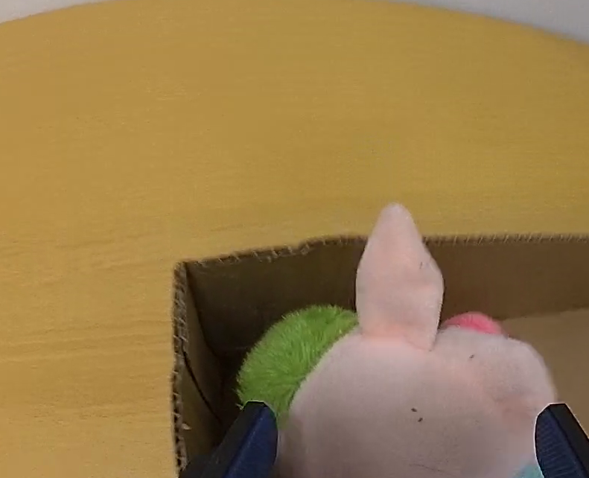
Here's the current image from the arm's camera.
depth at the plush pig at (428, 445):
134 millimeters
